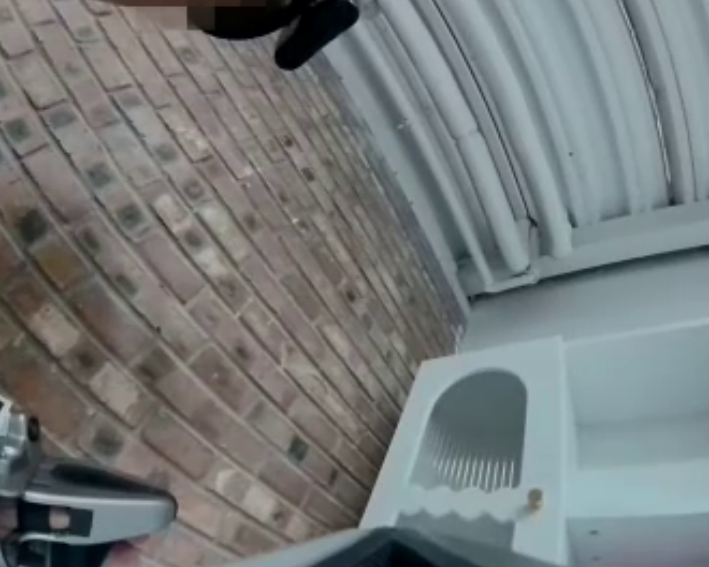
Is the distance from the camera to point (523, 548) smaller than the distance from the camera to point (574, 132)?
A. No
B. Yes
-> B.
Which is the more distant of point (536, 366) and point (551, 540)?
A. point (551, 540)
B. point (536, 366)
-> B.
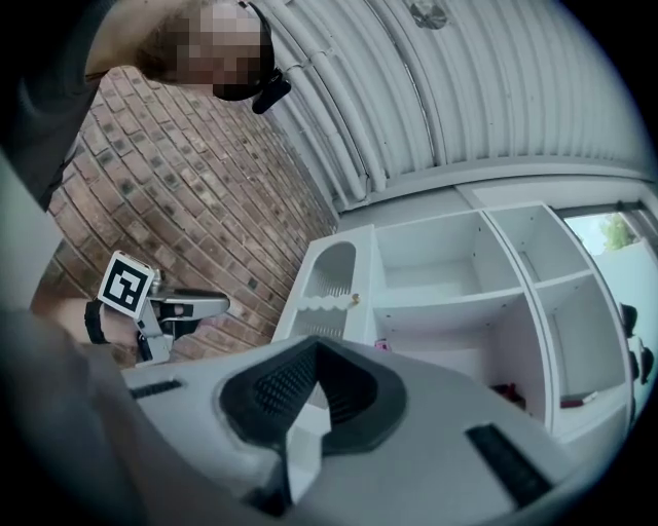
Is the distance from the camera to point (196, 224) smaller than the distance from the camera to point (350, 151)?
A. No
B. Yes
-> B.
Which is the more distant of point (219, 303) and point (434, 177)?
A. point (434, 177)
B. point (219, 303)
-> A.
